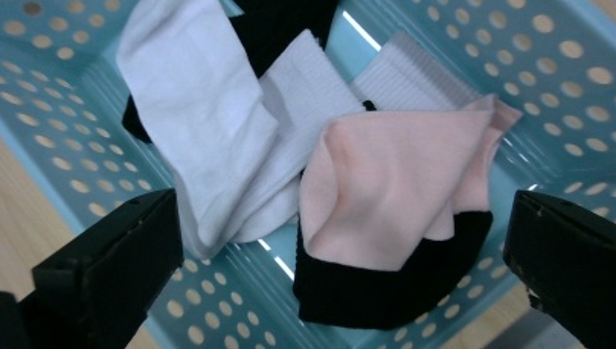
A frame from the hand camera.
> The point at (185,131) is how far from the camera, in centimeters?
about 20.7 centimeters
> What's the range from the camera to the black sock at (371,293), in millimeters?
about 184 millimeters
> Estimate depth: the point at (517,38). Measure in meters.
about 0.150 meters
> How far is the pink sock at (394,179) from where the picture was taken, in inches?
about 6.6 inches
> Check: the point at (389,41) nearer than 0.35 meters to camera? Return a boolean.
true
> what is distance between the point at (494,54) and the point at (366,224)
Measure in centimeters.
about 11.0 centimeters
